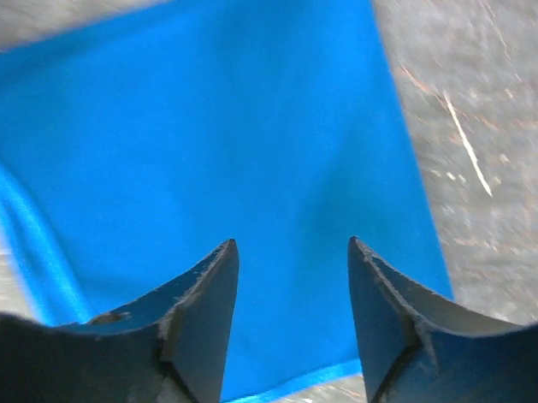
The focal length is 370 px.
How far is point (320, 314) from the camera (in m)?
0.237
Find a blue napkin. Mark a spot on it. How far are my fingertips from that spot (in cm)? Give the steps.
Where the fingertips would meet: pixel (292, 248), depth ≈ 15.0 cm
Blue napkin: pixel (186, 127), depth ≈ 21.7 cm
Ahead = object depth - fingertip depth = 21.7 - 15.0 = 6.7 cm
Right of the fingertips ≈ -6.3 cm
Down from the fingertips ≈ -6.3 cm
Straight-line distance = √(ahead² + right² + down²) = √(6.7² + (-6.3)² + (-6.3)²) = 11.1 cm
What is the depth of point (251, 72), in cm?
21.3
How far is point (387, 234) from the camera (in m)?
0.231
